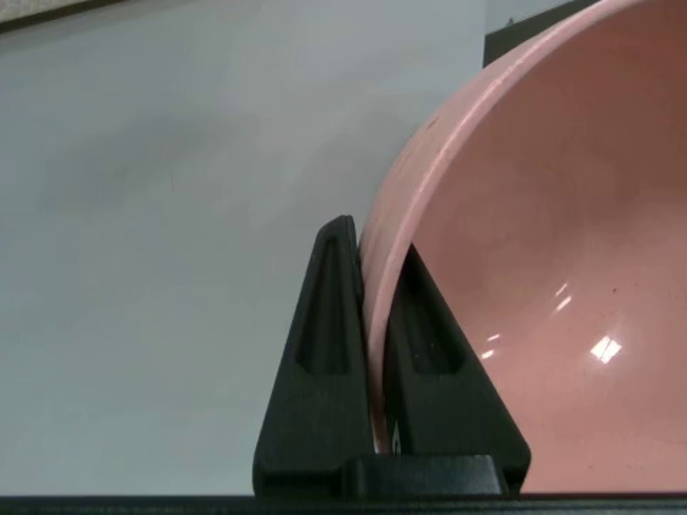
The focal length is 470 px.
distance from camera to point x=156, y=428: 20 cm
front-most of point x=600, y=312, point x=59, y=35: point x=59, y=35
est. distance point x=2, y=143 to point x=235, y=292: 10 cm
